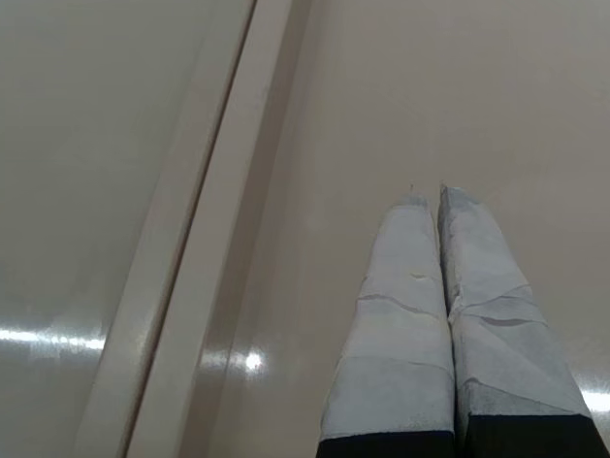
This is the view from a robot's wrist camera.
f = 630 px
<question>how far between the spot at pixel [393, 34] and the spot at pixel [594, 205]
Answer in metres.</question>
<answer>0.123 m.</answer>
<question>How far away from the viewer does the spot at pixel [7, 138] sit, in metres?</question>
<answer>0.282 m.</answer>
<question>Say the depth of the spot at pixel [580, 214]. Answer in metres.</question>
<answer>0.238 m.</answer>
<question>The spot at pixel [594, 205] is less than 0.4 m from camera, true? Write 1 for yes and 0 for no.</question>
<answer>1</answer>
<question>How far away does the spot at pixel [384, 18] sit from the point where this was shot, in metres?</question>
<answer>0.299 m.</answer>
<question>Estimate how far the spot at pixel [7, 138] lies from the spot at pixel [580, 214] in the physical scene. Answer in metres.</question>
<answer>0.240 m.</answer>
